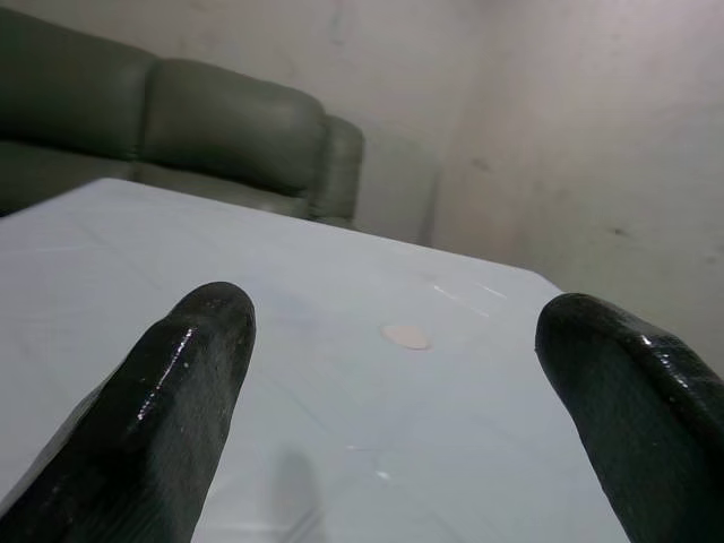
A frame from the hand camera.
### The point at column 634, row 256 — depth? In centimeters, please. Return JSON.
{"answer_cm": 92.2}

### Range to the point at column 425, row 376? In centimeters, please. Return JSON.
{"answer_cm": 37.4}

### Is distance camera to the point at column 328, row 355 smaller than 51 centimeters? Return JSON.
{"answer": true}

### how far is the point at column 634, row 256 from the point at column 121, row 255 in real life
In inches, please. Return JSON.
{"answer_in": 35.8}

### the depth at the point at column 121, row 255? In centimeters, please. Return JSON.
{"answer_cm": 44.0}

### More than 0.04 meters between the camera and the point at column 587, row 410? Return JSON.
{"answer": true}

